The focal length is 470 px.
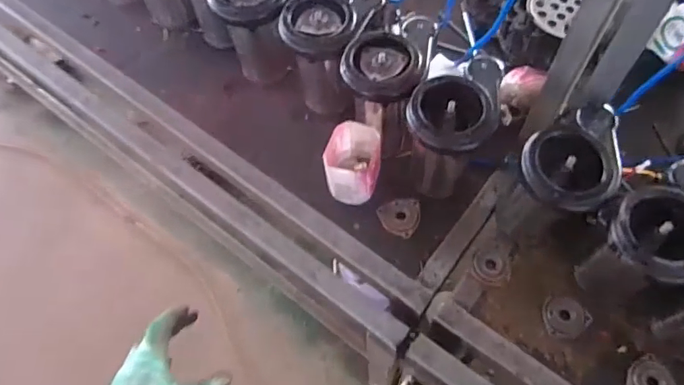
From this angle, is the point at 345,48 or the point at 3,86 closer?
the point at 345,48

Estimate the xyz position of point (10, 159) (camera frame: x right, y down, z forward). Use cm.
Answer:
(-121.7, -12.0, 185.4)

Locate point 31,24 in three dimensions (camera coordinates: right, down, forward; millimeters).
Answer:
(-612, -332, 1000)

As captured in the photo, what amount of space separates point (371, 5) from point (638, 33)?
380 mm

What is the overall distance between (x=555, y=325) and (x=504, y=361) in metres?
0.096

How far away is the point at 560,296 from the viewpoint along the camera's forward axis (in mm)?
694

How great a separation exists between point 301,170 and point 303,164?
0.033 feet

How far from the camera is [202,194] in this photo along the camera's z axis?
818 mm

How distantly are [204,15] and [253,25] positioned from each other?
18.9 cm

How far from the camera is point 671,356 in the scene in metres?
0.624

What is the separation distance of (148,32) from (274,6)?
1.151 ft

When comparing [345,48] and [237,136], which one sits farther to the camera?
[237,136]

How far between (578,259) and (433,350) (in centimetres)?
26.9

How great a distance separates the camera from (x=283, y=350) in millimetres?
1387

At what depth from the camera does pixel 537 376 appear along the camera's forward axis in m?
0.623

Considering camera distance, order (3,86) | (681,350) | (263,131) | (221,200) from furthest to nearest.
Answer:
1. (3,86)
2. (263,131)
3. (221,200)
4. (681,350)

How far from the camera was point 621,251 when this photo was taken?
20.77 inches

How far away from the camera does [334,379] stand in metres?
1.368

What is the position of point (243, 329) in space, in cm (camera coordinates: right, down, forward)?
(-27.8, 39.2, 137.5)

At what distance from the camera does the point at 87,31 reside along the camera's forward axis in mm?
991

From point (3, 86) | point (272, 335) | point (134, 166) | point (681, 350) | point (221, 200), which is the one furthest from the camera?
point (3, 86)

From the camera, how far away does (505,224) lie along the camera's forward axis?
0.716 meters

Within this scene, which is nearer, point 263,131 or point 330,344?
point 263,131
